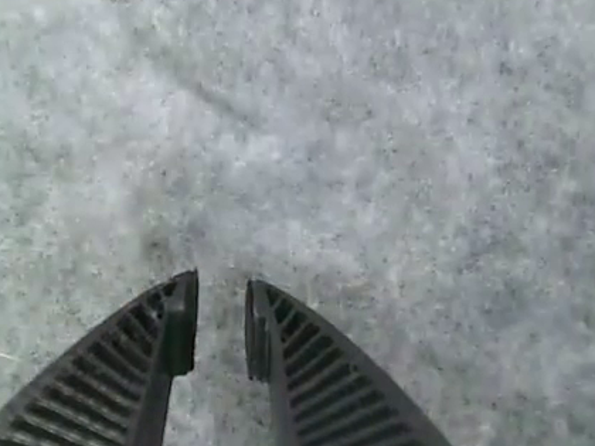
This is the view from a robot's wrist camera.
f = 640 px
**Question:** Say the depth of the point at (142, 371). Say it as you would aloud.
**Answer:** Ten centimetres.

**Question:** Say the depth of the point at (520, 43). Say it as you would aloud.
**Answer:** Fifteen centimetres.

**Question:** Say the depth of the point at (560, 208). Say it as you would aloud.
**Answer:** Fifteen centimetres.

